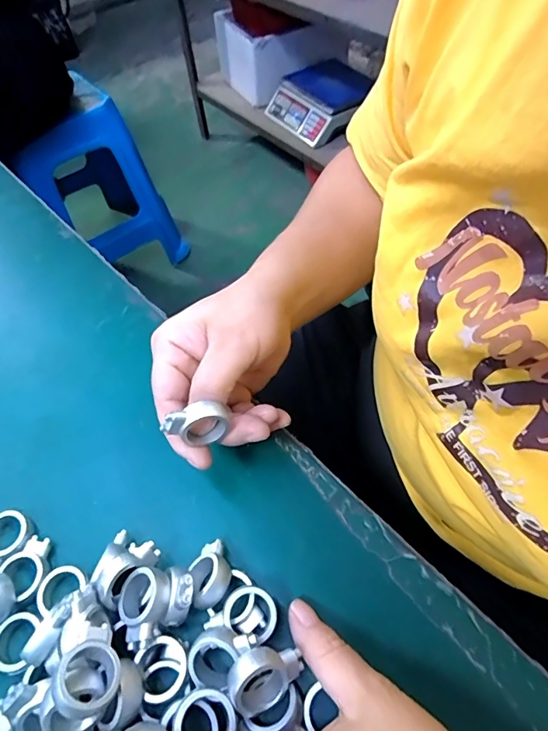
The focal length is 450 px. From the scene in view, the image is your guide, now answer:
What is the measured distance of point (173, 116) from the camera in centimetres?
188.6

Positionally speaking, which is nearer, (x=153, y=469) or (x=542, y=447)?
(x=542, y=447)

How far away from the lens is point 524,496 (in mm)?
201

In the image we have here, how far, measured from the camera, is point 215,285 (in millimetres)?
1543

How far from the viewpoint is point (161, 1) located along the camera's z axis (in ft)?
7.440

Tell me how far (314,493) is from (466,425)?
9.5 centimetres

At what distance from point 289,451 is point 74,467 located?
138 mm

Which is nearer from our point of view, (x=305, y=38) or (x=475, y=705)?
(x=475, y=705)

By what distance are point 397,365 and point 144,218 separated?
1.231 metres

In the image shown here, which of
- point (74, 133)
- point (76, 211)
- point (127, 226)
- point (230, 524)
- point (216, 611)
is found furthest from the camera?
point (76, 211)

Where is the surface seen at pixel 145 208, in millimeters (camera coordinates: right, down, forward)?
(-372, -456, 1315)

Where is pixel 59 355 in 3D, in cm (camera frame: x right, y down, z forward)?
(-16.5, -0.7, 35.0)

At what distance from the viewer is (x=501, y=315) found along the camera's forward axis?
190 millimetres

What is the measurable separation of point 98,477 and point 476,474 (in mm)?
220

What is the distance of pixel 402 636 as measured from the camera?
22.2cm

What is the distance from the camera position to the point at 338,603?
233 millimetres

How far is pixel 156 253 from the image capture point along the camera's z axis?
4.588 feet

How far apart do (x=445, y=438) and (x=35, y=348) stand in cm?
30.7

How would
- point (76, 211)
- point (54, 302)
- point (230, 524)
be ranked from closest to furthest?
point (230, 524)
point (54, 302)
point (76, 211)

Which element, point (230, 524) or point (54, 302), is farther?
point (54, 302)

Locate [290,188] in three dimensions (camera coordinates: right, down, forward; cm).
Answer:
(6.1, -65.0, 167.0)

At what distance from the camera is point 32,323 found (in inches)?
14.66

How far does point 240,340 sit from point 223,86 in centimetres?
169.3
